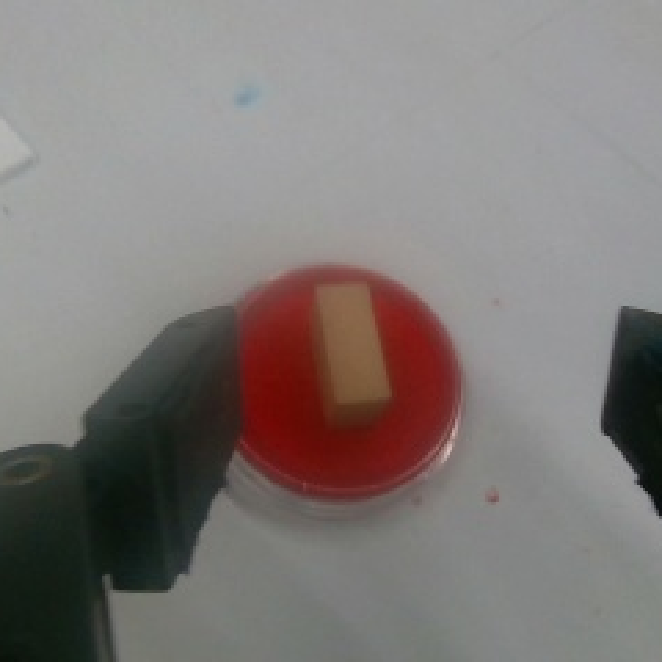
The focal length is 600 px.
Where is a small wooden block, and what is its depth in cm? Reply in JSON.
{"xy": [346, 340], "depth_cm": 16.3}
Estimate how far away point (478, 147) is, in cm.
26.0
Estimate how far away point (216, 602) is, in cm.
16.2
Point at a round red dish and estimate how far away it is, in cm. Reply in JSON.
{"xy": [332, 462], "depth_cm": 16.9}
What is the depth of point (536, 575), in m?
0.18
